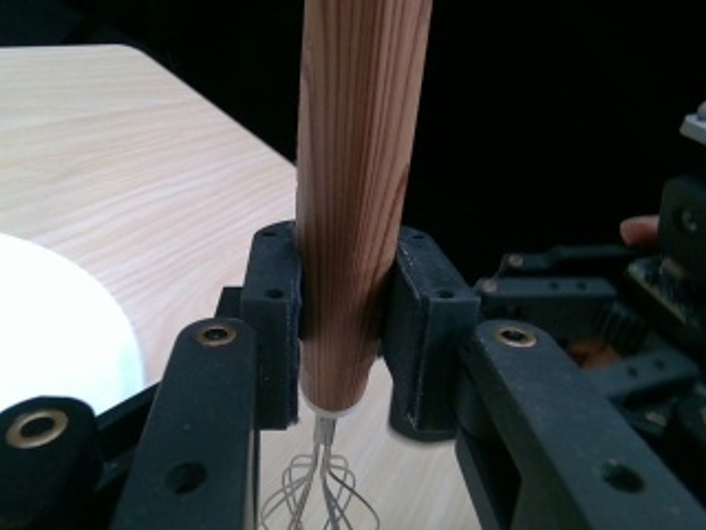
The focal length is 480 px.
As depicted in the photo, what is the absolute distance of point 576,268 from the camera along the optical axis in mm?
191

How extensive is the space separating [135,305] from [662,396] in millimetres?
273

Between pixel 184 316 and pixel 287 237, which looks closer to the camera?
pixel 287 237

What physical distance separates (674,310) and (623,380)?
32mm

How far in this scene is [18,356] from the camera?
0.229 m

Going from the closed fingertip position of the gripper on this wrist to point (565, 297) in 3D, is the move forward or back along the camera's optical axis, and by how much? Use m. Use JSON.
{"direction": "forward", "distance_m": 0.063}

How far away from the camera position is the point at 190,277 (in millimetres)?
335

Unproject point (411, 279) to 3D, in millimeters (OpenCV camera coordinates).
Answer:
(10, 3, 89)

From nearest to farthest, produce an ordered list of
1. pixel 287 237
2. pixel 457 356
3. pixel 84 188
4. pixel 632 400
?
pixel 457 356, pixel 287 237, pixel 632 400, pixel 84 188

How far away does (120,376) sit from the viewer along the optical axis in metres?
0.247

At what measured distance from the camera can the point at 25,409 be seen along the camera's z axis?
0.192ft

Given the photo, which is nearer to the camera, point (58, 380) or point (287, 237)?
point (287, 237)

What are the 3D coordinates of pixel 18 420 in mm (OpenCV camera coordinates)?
(-42, 20, 57)

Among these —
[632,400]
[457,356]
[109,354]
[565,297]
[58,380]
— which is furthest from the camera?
[109,354]

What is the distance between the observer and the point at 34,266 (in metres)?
0.267

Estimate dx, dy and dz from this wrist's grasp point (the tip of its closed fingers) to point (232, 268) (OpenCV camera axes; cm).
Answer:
(-9.2, 0.1, 25.1)

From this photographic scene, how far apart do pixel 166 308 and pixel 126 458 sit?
258mm

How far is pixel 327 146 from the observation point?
0.082 meters

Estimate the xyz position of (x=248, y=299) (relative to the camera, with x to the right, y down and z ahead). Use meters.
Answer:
(-0.018, 0.006, 0.080)

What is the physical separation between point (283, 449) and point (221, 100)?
1.323 m

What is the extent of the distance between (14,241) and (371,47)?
28.9cm

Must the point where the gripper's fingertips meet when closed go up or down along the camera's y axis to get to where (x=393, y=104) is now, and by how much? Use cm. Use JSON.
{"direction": "up", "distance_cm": 2.8}

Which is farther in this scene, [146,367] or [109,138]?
[109,138]

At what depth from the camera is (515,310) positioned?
0.177 m

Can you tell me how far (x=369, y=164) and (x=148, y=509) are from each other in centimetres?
6.0

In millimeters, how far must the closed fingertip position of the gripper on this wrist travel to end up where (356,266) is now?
20

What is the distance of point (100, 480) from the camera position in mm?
60
